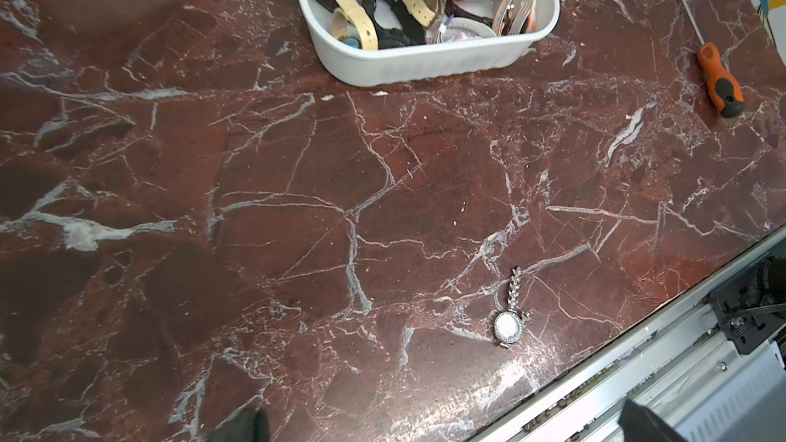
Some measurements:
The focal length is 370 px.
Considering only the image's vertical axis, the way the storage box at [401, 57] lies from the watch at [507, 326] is up.
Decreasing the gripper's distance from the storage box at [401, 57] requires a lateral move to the left.
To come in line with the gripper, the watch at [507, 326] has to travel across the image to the left.
